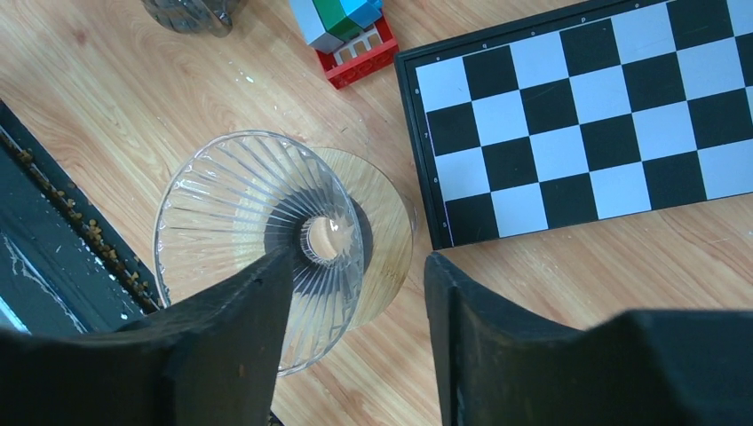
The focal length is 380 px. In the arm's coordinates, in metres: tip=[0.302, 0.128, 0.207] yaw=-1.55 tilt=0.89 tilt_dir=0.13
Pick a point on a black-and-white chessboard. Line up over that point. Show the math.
Black-and-white chessboard: pixel (579, 106)
Spot straight below the gripper: (375, 246)
Gap right in the image ≈ 0.137 m
Gap up in the image ≈ 0.093 m
Image right, in the arm's axes = (cos(yaw), sin(yaw)) = (cos(-1.55), sin(-1.55)) = (0.021, -1.000)
Image up, in the arm's axes = (-sin(yaw), cos(yaw)) = (1.000, 0.021)
Move = gap right × image right + gap up × image up = 0.137 × (0.021, -1.000) + 0.093 × (1.000, 0.021) = (0.096, -0.135) m
New position = tip + move = (0.302, 0.128) + (0.096, -0.135) = (0.398, -0.007) m
Distance to move = √(0.096² + (-0.135)²) = 0.166 m
Already lined up (within 0.02 m)? 0.166 ≥ 0.02, so no
